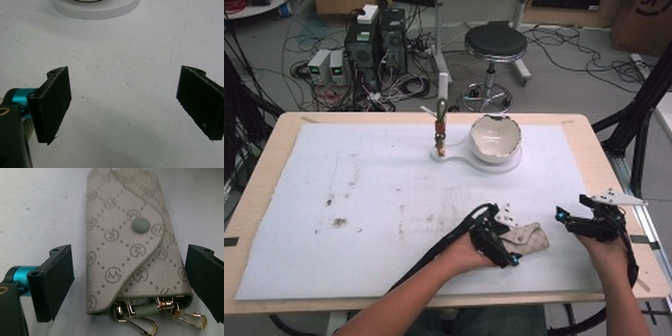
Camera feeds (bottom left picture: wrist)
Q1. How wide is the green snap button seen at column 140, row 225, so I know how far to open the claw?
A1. Around 0.5 inches.

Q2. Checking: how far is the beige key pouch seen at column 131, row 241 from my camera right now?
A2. Around 4.1 inches.

